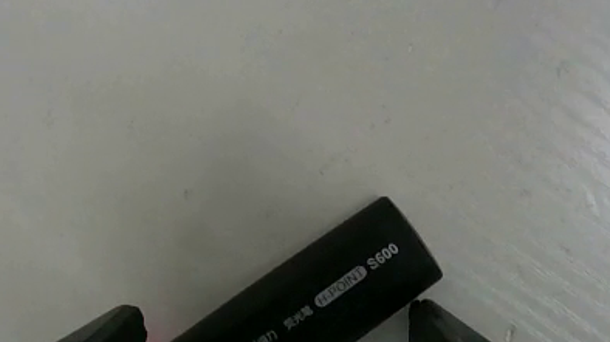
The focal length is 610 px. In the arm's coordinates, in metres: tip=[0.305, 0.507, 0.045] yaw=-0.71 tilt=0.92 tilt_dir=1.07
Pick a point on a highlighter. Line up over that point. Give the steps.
Highlighter: at (288, 324)
Where the gripper would land: (275, 315)
Error right in the picture: about 0.004 m
Error up in the picture: about -0.002 m
Picture right, in the arm's axes = (cos(yaw), sin(yaw)) = (cos(-0.71), sin(-0.71)) = (0.758, -0.652)
Picture up, in the arm's axes = (-sin(yaw), cos(yaw)) = (0.652, 0.758)
Move = error right * picture right + error up * picture up = 0.004 * (0.758, -0.652) + (-0.002) * (0.652, 0.758) = (0.002, -0.004) m
Goal = tip + move = (0.305, 0.507) + (0.002, -0.004) = (0.307, 0.503) m
Distance to move = sqrt(0.002^2 + (-0.004)^2) = 0.004 m
Already lined up (within 0.02 m)? 0.004 < 0.02, so yes
